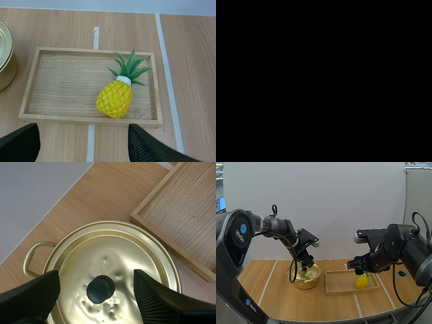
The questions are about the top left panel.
Input: How far into the scene is the pineapple at pixel (x=115, y=96), counting from the camera?
(A) 0.17 meters
(B) 0.27 meters
Output: B
Input: Give me the depth of the tray at pixel (x=68, y=85).
(A) 0.21 meters
(B) 0.33 meters
(C) 0.13 meters
(D) 0.08 meters
Output: B
Input: farther from camera: point (x=112, y=151) or point (x=68, y=31)?
(A) point (x=112, y=151)
(B) point (x=68, y=31)
Output: B
Input: distance camera point (x=54, y=126)
(A) 0.44 meters
(B) 0.30 meters
Output: B
Input: camera to point (x=137, y=17) distance pls
(A) 0.13 meters
(B) 0.45 meters
(C) 0.83 meters
(D) 0.24 meters
Output: B
Input: Find the distance between point (x=52, y=0) and the camera.
(A) 0.42 meters
(B) 0.60 meters
Output: A
